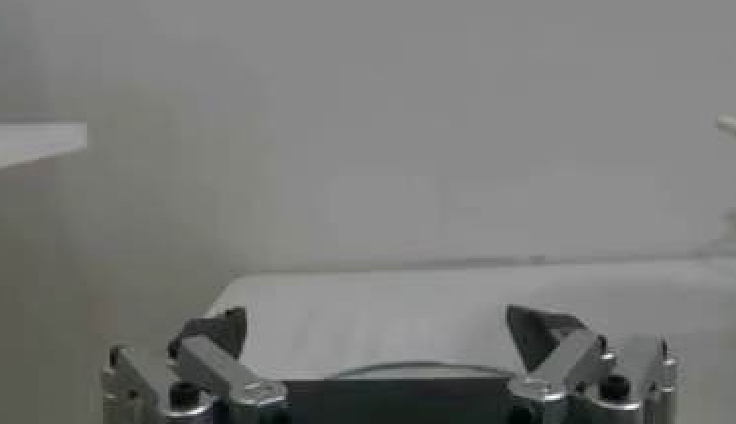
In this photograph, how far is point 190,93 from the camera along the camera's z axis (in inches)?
28.66

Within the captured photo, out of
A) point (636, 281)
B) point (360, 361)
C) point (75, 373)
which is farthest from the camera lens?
point (75, 373)

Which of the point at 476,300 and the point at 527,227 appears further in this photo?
the point at 527,227

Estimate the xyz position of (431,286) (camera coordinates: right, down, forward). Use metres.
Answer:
(0.065, 0.076, 0.683)

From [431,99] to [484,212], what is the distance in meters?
0.138

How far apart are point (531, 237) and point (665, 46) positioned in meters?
0.242

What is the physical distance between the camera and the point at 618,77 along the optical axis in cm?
67.2

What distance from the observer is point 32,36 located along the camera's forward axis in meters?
0.732

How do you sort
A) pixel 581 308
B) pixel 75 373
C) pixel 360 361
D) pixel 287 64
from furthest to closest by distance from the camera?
pixel 75 373 > pixel 287 64 > pixel 581 308 > pixel 360 361

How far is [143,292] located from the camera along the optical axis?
80.2 cm

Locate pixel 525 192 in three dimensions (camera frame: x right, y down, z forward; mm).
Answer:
(171, -23, 713)

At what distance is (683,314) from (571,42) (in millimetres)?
286

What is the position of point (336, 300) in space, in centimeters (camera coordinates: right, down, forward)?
(-3.3, 8.9, 66.5)

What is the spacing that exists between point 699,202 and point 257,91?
19.33 inches

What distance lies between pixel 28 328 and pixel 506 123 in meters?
0.655

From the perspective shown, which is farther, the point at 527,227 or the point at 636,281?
the point at 527,227

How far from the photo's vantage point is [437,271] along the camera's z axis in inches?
29.04

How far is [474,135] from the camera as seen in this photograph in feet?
2.308

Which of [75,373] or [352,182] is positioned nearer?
[352,182]

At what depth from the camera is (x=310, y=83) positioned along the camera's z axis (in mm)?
710

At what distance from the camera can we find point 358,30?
2.259ft

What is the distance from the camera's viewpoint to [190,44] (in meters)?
0.713

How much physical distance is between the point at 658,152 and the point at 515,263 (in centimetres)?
19.0
